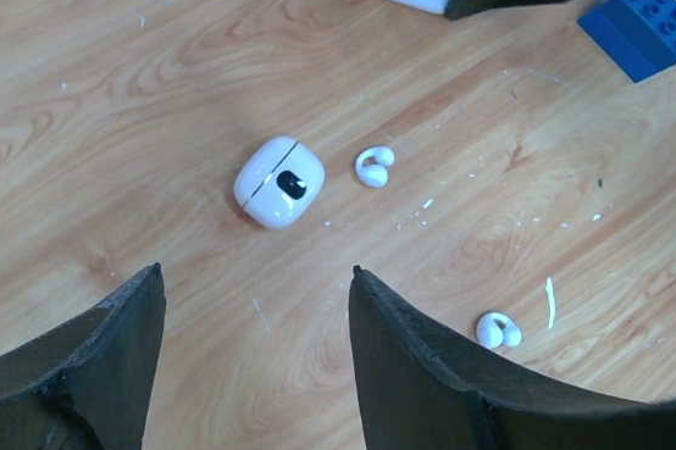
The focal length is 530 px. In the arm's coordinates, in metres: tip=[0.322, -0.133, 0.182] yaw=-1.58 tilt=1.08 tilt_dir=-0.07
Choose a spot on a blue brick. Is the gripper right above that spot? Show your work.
Blue brick: at (642, 27)
Where the gripper would land: (219, 296)
Gap right in the picture: about 0.280 m
Gap up in the picture: about 0.186 m
Picture right, in the arm's axes = (cos(yaw), sin(yaw)) = (cos(-1.58), sin(-1.58)) = (-0.009, -1.000)
Picture up, in the arm's axes = (-sin(yaw), cos(yaw)) = (1.000, -0.009)
Move = gap right * picture right + gap up * picture up = 0.280 * (-0.009, -1.000) + 0.186 * (1.000, -0.009) = (0.183, -0.282) m
Target = tip + move = (0.322, -0.133) + (0.183, -0.282) = (0.505, -0.415) m
Length of the move = sqrt(0.183^2 + (-0.282)^2) = 0.336 m
Lined up (within 0.02 m)? 0.336 >= 0.02, so no
